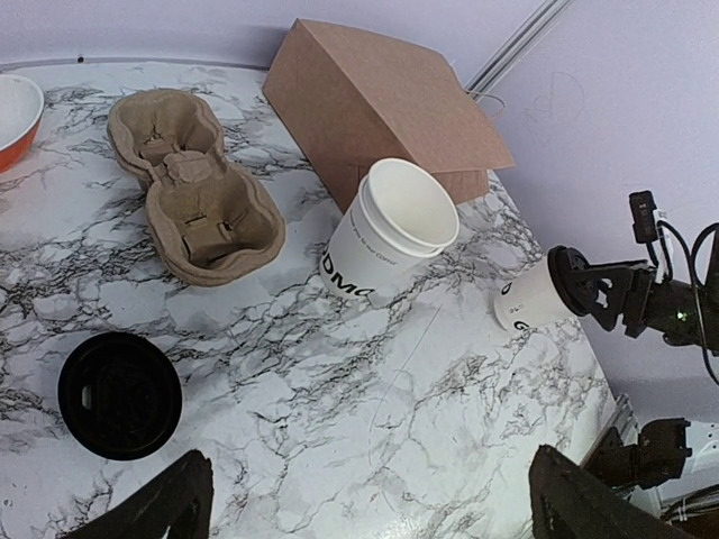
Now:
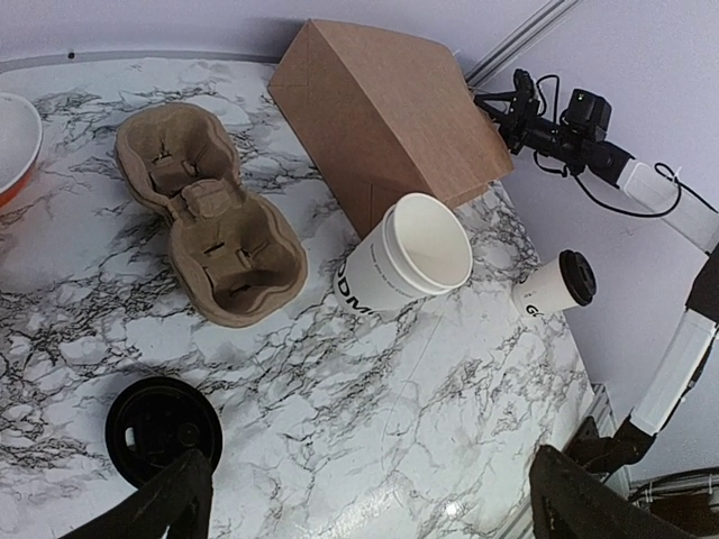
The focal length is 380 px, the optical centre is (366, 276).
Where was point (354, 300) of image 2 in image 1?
[338, 277]
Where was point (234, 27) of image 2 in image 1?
[231, 36]
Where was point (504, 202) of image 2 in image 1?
[509, 206]
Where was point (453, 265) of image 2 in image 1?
[438, 231]
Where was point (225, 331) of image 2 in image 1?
[200, 301]
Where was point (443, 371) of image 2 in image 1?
[442, 364]
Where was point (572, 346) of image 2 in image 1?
[589, 352]
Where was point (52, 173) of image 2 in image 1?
[50, 151]
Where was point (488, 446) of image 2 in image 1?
[496, 450]
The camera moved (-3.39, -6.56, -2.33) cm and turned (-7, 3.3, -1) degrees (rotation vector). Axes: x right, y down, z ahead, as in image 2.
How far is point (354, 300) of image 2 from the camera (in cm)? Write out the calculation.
In image 1: (338, 277)
Lens distortion: small
With the camera's turn undone = (338, 277) rotated by (7, -3.3, 1) degrees = (316, 230)
Parallax in y = 230 - 300 = -70 px
Pixels from centre = 230 - 276 = -46 px
Depth = (focal length · move down - pixels from centre · move ahead) / parallax = (380 · (-6.56) - (-46) · (-2.33)) / (-70) = (-2492.8 - 107.18) / (-70) = -2599.98 / (-70) = 37.1 cm
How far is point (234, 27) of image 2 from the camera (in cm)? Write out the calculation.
In image 1: (231, 36)
Lens distortion: too large to triangulate
Depth by eye ≈ 41.4 cm
